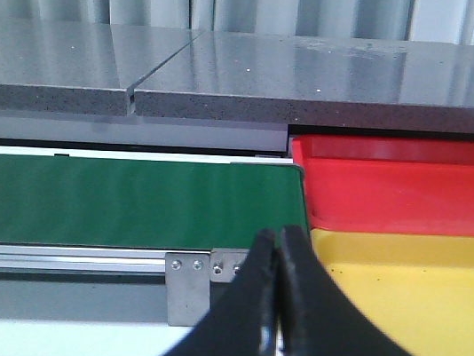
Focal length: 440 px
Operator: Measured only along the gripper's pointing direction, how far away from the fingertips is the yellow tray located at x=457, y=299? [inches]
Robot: 8.5 inches
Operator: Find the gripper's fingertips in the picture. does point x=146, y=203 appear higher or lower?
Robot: higher
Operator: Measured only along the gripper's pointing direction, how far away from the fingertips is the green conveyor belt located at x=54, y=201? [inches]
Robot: 9.3 inches
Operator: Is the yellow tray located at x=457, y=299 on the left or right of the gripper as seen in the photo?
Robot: right
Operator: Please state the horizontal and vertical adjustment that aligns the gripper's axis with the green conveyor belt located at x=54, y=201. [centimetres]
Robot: left: 19.5 centimetres and down: 10.9 centimetres
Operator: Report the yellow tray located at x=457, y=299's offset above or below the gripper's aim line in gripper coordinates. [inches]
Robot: down: 7.6 inches
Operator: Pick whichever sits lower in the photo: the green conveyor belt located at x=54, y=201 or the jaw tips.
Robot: the jaw tips
